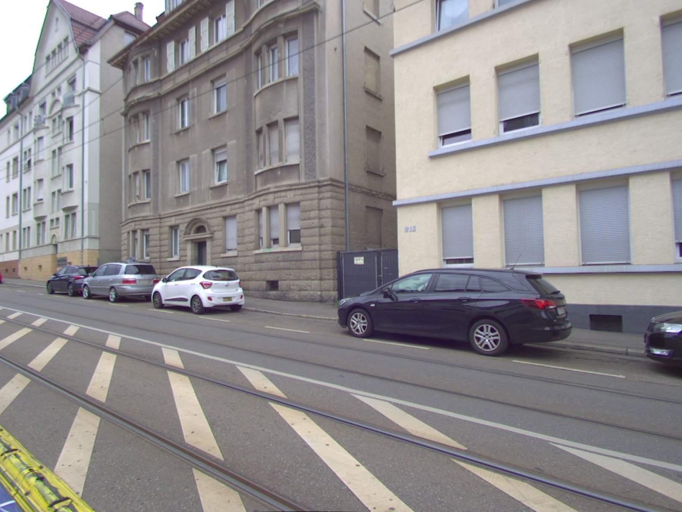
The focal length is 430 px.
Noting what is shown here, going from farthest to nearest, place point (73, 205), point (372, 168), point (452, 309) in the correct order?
point (73, 205), point (372, 168), point (452, 309)

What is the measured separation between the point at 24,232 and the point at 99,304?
26.9m

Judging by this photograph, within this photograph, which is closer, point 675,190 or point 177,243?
point 675,190

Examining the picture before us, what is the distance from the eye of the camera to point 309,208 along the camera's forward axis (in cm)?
1549

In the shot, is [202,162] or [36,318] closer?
[36,318]

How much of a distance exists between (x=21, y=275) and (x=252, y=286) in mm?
29301

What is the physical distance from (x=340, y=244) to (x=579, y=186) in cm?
772

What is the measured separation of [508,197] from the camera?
11.3 m

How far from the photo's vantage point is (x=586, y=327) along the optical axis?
32.9ft

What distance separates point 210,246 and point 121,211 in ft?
44.7

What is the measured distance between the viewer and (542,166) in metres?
10.7

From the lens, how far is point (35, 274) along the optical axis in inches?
1271

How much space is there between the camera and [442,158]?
12180 millimetres

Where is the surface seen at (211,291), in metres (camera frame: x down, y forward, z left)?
(1.05, 12.75, 3.96)

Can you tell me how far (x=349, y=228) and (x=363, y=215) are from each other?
1.18 metres

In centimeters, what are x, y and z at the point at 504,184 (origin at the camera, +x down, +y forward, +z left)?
(-176, 1109, -409)

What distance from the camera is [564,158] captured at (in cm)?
1042

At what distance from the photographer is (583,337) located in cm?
851

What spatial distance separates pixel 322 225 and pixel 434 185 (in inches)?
183

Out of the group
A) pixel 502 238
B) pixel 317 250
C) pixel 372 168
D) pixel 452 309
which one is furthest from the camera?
pixel 372 168

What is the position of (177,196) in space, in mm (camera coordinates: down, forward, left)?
(-2963, 21148, 8385)

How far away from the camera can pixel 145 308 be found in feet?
44.7
